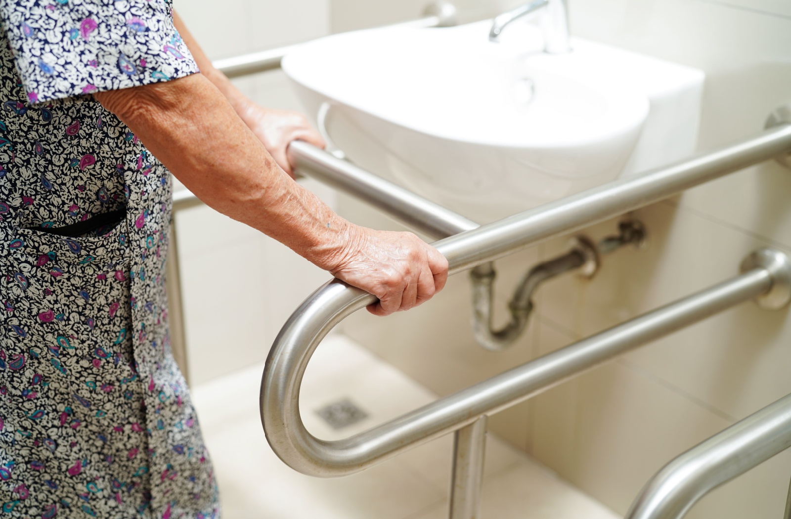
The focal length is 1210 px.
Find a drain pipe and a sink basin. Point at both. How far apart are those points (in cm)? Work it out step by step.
Drain pipe: at (535, 280), depth ≈ 151.4 cm
Sink basin: at (494, 113), depth ≈ 141.7 cm
Difference across the image ≈ 20.6 cm
Depth difference = 151.4 - 141.7 = 9.7 cm
Total distance = √(difference across the image² + depth difference²) = √(20.6² + 9.7²) = 22.8 cm
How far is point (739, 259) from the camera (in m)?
1.361
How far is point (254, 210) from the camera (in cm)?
91.9
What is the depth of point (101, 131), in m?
0.965
